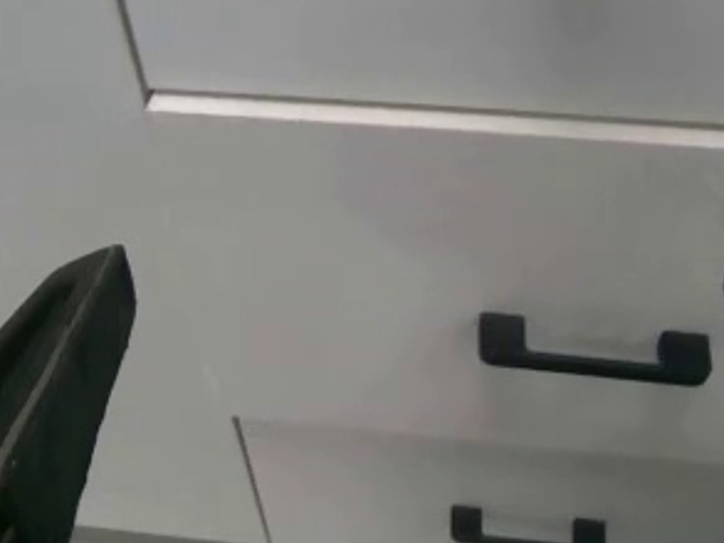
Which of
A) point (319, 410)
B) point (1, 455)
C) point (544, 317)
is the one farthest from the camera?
point (319, 410)

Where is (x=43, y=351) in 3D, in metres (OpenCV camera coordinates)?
(-0.040, 0.010, 0.101)

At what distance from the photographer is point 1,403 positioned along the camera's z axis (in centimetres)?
9.3

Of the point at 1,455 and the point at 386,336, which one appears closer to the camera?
the point at 1,455

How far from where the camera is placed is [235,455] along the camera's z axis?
0.501m

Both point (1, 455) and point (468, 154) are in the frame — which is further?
point (468, 154)

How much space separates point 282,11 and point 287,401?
231 millimetres

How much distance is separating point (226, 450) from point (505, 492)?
7.02 inches

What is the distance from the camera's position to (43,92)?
0.302 metres

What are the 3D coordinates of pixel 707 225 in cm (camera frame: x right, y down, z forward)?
(12.9, -1.7, 30.1)

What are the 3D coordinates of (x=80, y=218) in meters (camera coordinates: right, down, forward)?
(-0.121, -0.023, 0.349)

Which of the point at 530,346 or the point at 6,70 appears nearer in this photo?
the point at 6,70

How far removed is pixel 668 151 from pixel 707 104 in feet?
0.064

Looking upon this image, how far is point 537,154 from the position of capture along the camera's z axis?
0.286m

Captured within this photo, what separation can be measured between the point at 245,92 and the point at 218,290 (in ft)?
0.357

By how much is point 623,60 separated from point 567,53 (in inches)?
0.73

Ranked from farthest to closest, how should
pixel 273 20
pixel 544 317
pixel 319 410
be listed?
1. pixel 319 410
2. pixel 544 317
3. pixel 273 20

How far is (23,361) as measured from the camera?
3.94 inches

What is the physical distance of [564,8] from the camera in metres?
0.252

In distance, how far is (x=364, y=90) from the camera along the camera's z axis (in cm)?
28.3

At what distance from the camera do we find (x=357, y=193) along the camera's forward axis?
0.311 meters

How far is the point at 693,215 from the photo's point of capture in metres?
0.298

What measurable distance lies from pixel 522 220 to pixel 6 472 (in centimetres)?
25.0
